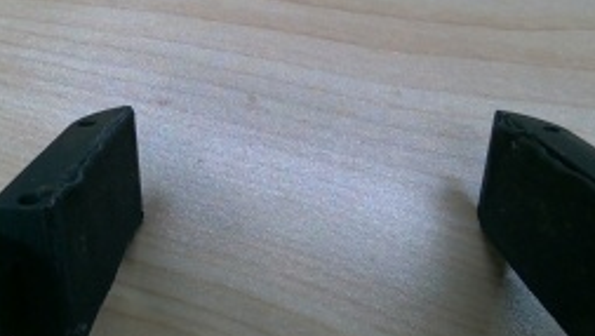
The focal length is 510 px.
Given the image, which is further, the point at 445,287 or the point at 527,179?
the point at 445,287

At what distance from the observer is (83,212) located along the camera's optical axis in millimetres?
69

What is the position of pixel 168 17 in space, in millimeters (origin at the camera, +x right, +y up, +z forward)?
(-33, 38, 124)

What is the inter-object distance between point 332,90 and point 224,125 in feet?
0.087

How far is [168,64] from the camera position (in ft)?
0.389

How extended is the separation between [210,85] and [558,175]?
74 mm

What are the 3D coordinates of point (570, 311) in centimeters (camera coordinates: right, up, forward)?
(3.8, -2.0, 7.5)

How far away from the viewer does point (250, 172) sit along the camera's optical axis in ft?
0.358

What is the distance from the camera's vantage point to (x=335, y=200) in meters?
0.108

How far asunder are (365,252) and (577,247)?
4.0 centimetres

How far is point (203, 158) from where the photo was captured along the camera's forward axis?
4.32 inches

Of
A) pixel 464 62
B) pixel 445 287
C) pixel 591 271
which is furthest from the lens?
pixel 464 62

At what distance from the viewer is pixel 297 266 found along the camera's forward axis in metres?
0.102

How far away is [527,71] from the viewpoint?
123 mm

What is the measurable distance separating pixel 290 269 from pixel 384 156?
32mm

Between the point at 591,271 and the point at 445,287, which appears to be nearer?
the point at 591,271

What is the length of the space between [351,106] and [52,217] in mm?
72

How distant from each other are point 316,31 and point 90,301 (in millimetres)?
82

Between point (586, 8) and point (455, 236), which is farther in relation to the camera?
point (586, 8)

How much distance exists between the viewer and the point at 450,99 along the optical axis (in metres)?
0.119

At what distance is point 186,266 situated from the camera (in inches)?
3.96

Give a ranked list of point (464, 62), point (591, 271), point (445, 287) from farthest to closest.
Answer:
point (464, 62) > point (445, 287) > point (591, 271)

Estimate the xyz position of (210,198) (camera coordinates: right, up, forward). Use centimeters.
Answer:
(-1.8, -0.6, 10.6)
